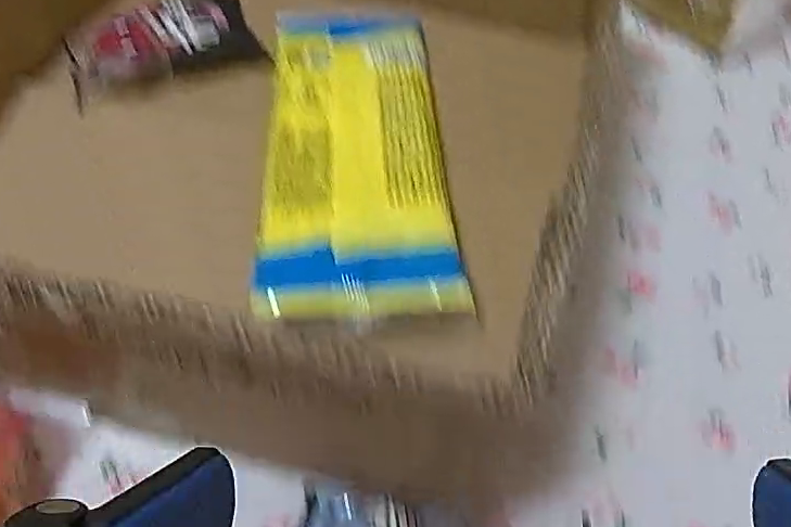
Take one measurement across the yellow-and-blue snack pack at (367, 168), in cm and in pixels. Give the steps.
Physical size ≈ 6.6 cm
Edges: (265, 168), (445, 168)
Size in pixels = 445 - 265 = 180 px
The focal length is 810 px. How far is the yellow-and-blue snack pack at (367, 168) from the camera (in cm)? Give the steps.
Distance = focal length * physical size / size in pixels = 810 * 6.6 / 180 = 29.7 cm
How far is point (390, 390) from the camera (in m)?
0.186
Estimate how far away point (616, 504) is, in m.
0.255
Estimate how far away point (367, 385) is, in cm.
18.5
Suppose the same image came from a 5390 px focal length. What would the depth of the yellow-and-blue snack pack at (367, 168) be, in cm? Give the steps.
Distance = focal length * physical size / size in pixels = 5390 * 6.6 / 180 = 197.6 cm
